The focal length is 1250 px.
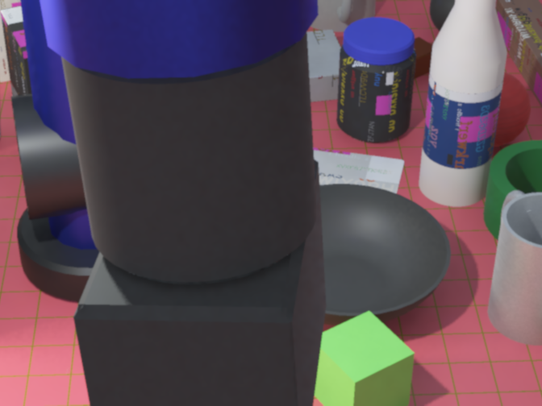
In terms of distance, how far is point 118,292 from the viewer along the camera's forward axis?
342mm

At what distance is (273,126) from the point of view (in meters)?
0.323

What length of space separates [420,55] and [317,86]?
114mm

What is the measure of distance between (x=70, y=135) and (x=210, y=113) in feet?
1.984

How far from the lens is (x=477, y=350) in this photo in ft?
3.064

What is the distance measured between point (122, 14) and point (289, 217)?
79 millimetres

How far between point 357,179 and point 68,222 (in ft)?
0.905

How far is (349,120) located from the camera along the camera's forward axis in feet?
3.730

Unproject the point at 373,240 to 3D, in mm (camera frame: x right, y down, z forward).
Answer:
(83, 31, 1021)

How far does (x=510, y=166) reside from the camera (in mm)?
1054

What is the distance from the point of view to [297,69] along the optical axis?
326 mm

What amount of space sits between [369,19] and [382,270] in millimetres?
255

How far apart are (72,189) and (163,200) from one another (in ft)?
1.975

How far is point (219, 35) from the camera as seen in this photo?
0.300m

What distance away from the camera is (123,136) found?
1.046 ft

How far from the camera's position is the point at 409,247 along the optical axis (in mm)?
1004

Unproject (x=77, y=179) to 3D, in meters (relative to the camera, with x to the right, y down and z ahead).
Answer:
(-0.141, -0.017, 0.913)

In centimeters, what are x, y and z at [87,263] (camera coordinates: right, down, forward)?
(-14.0, 4.7, 95.6)
